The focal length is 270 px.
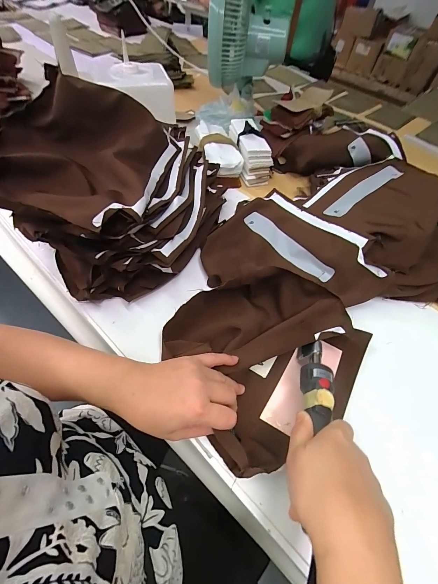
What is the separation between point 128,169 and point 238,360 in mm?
326

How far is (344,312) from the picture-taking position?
14.73 inches

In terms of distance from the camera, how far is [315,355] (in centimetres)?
35.8

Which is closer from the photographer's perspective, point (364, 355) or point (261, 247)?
point (364, 355)

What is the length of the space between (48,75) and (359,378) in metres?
0.638

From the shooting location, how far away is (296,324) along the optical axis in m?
0.375

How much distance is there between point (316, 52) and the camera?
3.880 ft

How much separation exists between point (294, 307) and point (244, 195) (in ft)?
1.005

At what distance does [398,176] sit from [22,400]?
66.3 cm

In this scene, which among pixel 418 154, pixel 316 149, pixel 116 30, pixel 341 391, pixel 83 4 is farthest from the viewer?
pixel 83 4

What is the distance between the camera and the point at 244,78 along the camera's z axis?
705 mm

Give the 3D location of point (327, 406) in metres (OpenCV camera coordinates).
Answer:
(0.115, 0.122, 0.290)

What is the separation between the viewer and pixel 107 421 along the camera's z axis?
0.474 metres

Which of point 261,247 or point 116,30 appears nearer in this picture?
point 261,247

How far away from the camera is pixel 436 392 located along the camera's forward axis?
38.8cm

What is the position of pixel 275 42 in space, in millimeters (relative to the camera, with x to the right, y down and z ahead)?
(125, -556, 608)

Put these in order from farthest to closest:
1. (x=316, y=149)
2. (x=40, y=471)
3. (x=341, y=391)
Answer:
(x=316, y=149)
(x=341, y=391)
(x=40, y=471)

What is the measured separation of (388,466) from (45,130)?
0.646m

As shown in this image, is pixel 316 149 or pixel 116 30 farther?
pixel 116 30

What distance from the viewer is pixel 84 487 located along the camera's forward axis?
25.9cm

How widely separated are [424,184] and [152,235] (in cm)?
48.1

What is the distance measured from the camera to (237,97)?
76.4cm

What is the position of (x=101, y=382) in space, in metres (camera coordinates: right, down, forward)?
(-0.124, 0.096, 0.290)
